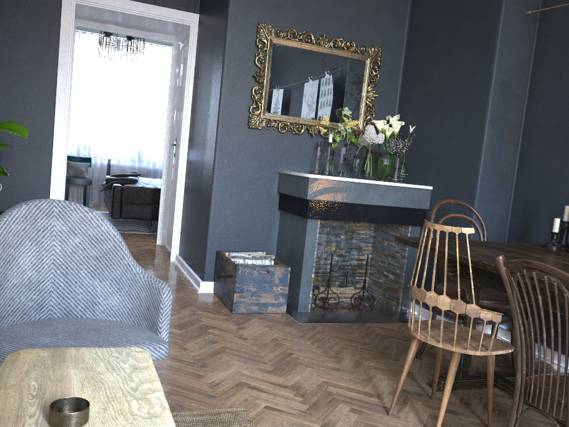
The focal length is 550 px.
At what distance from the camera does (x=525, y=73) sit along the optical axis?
3.59m

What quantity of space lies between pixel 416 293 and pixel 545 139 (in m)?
1.80

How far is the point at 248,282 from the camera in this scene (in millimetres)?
3637

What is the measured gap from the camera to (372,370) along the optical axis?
2.85 meters

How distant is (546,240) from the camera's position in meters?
3.39

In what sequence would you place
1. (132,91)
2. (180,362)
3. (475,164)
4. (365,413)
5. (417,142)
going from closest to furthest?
(365,413) → (180,362) → (475,164) → (417,142) → (132,91)

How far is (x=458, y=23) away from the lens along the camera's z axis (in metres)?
3.88

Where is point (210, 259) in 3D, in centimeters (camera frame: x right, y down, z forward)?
(-56, 35, 414)

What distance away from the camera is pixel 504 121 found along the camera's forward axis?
11.8ft

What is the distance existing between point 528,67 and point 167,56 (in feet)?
22.7

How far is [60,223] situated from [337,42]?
2.94 m

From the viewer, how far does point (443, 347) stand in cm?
217

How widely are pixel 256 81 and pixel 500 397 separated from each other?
2.68 meters

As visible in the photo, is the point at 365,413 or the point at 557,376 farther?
the point at 365,413

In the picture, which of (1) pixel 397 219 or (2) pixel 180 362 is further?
(1) pixel 397 219

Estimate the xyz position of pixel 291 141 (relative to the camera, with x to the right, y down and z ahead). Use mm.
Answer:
(53, -555, 4249)

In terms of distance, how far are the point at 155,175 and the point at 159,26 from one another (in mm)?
4342

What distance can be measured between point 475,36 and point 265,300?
7.47 ft

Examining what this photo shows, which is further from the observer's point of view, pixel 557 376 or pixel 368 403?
pixel 368 403

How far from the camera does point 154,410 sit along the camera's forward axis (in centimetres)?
100

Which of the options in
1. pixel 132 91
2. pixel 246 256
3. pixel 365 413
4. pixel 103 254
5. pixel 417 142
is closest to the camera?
pixel 103 254

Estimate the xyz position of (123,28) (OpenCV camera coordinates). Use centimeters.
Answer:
(-165, -189, 564)

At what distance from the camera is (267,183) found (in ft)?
13.9
